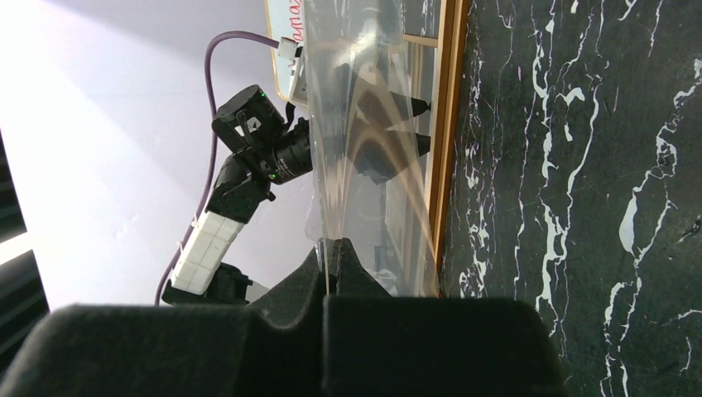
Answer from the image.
The point at (17,210) is how far from the camera (inches)? -> 90.9 inches.
If you measured straight from the point at (17,210) to the point at (117,179) with a ruler, what would you get (inches)? -> 81.7 inches.
Where along the depth axis is the point at (223,108), counting from the camera (inches)? -> 16.3 inches.
Find the depth of the point at (570,126). Answer in inches. -> 8.0 inches.
From the camera's point of view, which is nearer: the point at (260,193) or the point at (573,40)? -> The point at (573,40).
